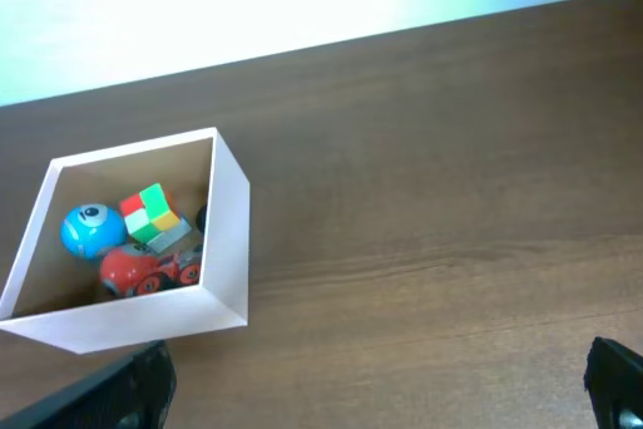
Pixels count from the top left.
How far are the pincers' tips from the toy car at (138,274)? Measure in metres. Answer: 0.397
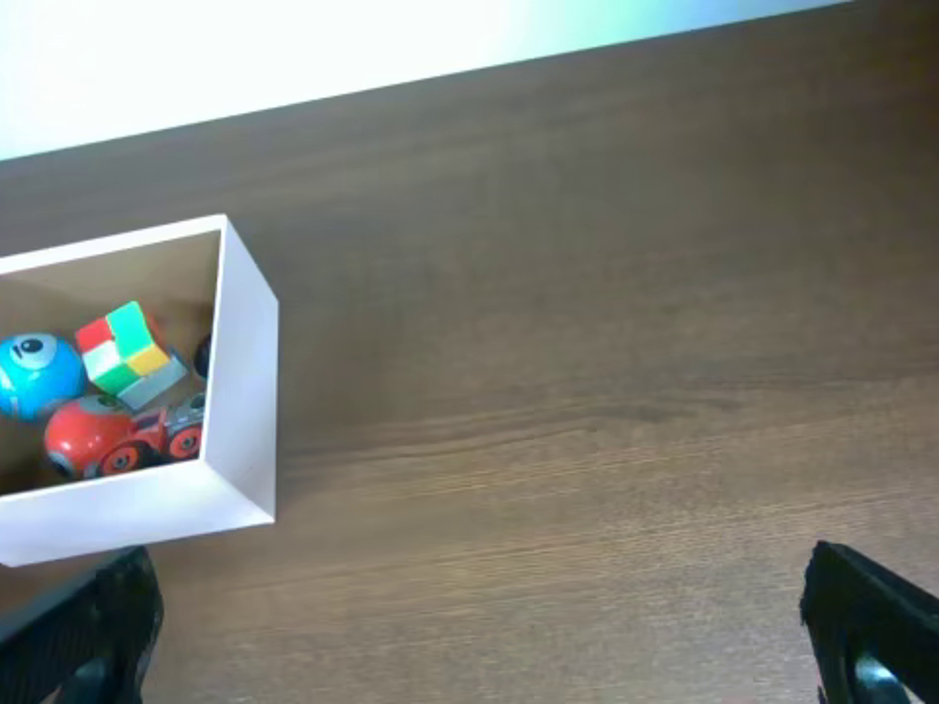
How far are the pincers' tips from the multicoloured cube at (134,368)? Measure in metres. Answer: 0.432
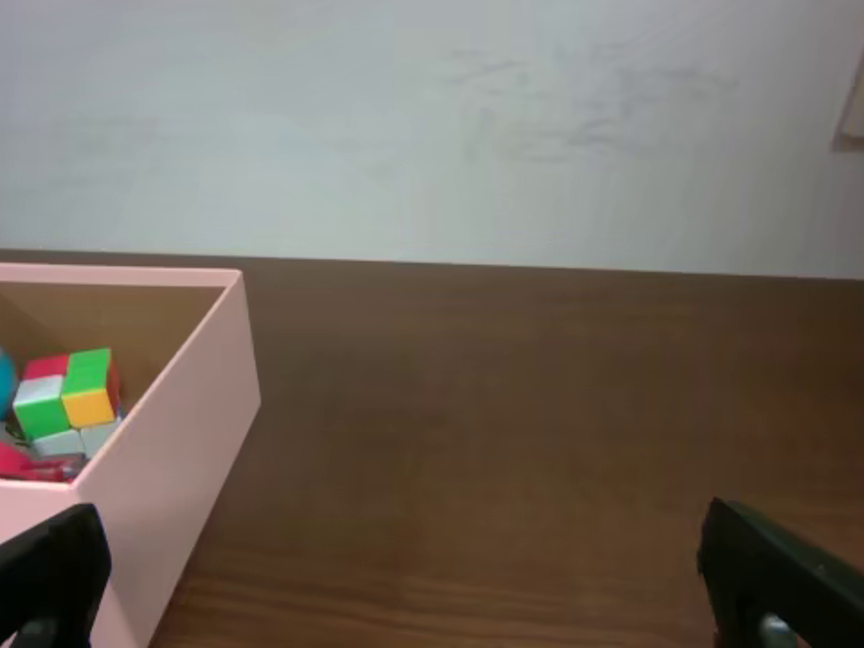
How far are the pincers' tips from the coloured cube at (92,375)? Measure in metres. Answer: 0.320
